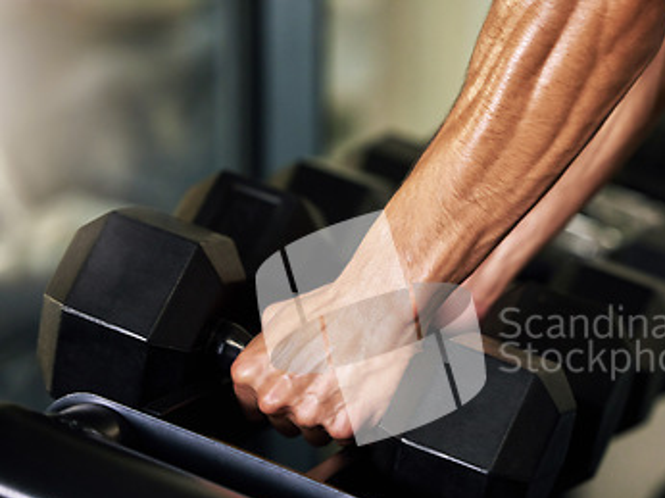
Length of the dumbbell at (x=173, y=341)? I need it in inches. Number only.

13.4

